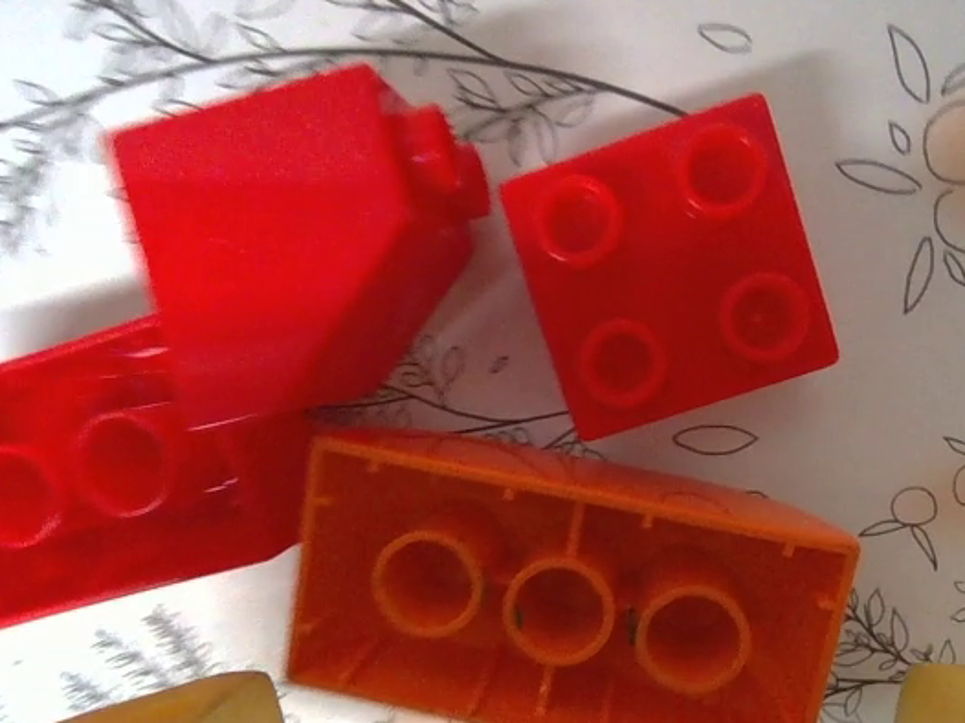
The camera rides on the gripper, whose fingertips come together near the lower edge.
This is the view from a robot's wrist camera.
hand lined up w/ the upturned orange brick to within 2.8 centimetres? Return a boolean.
True
What is the depth value of the upturned orange brick? (Unit: cm) A rough figure will do. Leave out the unit.
9
